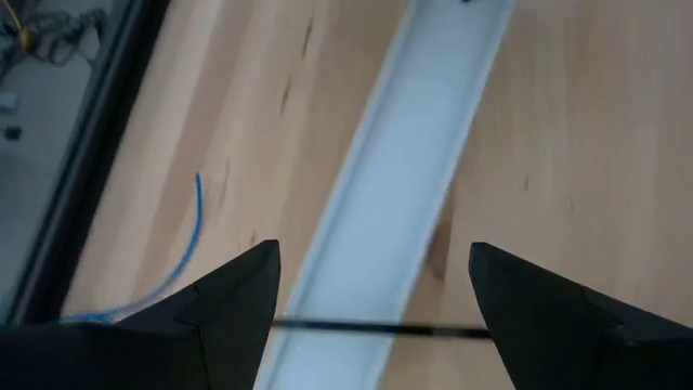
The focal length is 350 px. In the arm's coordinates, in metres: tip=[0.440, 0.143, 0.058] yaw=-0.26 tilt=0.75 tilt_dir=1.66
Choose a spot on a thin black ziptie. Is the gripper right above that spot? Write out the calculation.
Thin black ziptie: at (379, 327)
Spot straight below the gripper: (411, 280)
Error right in the image ≈ -0.015 m
Error up in the image ≈ -0.020 m
Image right, in the arm's axes = (cos(yaw), sin(yaw)) = (cos(-0.26), sin(-0.26)) = (0.966, -0.257)
Image up, in the arm's axes = (-sin(yaw), cos(yaw)) = (0.257, 0.966)
Move = error right × image right + error up × image up = -0.015 × (0.966, -0.257) + (-0.020) × (0.257, 0.966) = (-0.020, -0.015) m
Goal = tip + move = (0.440, 0.143) + (-0.020, -0.015) = (0.420, 0.128) m
Length of the move = √((-0.020)² + (-0.015)²) = 0.025 m
Lined up (within 0.02 m)? 0.025 ≥ 0.02, so no
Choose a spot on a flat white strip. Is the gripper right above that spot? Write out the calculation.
Flat white strip: at (402, 185)
Spot straight below the gripper: (411, 280)
Error right in the image ≈ -0.001 m
Error up in the image ≈ 0.047 m
Image right, in the arm's axes = (cos(yaw), sin(yaw)) = (cos(-0.26), sin(-0.26)) = (0.966, -0.257)
Image up, in the arm's axes = (-sin(yaw), cos(yaw)) = (0.257, 0.966)
Move = error right × image right + error up × image up = -0.001 × (0.966, -0.257) + 0.047 × (0.257, 0.966) = (0.011, 0.046) m
Goal = tip + move = (0.440, 0.143) + (0.011, 0.046) = (0.451, 0.189) m
Length of the move = √(0.011² + 0.046²) = 0.047 m
Lined up (within 0.02 m)? 0.047 ≥ 0.02, so no
